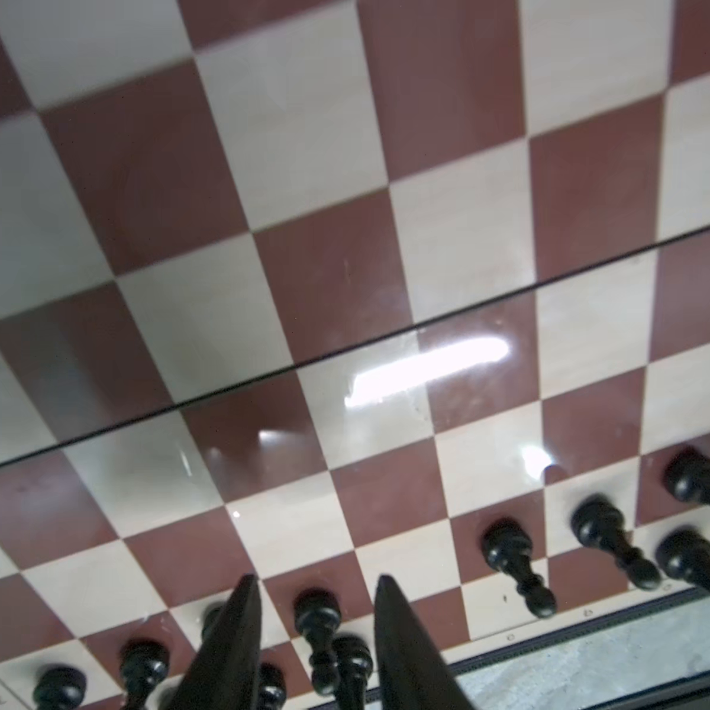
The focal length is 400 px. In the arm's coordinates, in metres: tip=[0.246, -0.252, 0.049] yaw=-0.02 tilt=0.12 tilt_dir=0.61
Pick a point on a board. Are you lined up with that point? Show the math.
Board: at (380, 323)
Where the gripper would land: (304, 513)
Offset right in the image ≈ 0.020 m
Offset up in the image ≈ 0.053 m
Image right, in the arm's axes = (cos(yaw), sin(yaw)) = (cos(-0.02), sin(-0.02)) = (1.000, -0.020)
Image up, in the arm's axes = (-sin(yaw), cos(yaw)) = (0.020, 1.000)
Move = offset right × image right + offset up × image up = 0.020 × (1.000, -0.020) + 0.053 × (0.020, 1.000) = (0.021, 0.053) m
Goal = tip + move = (0.246, -0.252) + (0.021, 0.053) = (0.267, -0.199) m
Distance to move = √(0.021² + 0.053²) = 0.057 m
Lined up (within 0.02 m)? 0.057 ≥ 0.02, so no
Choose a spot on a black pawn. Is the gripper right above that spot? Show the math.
Black pawn: at (692, 481)
Where the gripper would land: (304, 513)
Offset right in the image ≈ 0.120 m
Offset up in the image ≈ 0.004 m
Image right, in the arm's axes = (cos(yaw), sin(yaw)) = (cos(-0.02), sin(-0.02)) = (1.000, -0.020)
Image up, in the arm's axes = (-sin(yaw), cos(yaw)) = (0.020, 1.000)
Move = offset right × image right + offset up × image up = 0.120 × (1.000, -0.020) + 0.004 × (0.020, 1.000) = (0.120, 0.002) m
Goal = tip + move = (0.246, -0.252) + (0.120, 0.002) = (0.366, -0.250) m
Distance to move = √(0.120² + 0.002²) = 0.120 m
Lined up (within 0.02 m)? 0.120 ≥ 0.02, so no
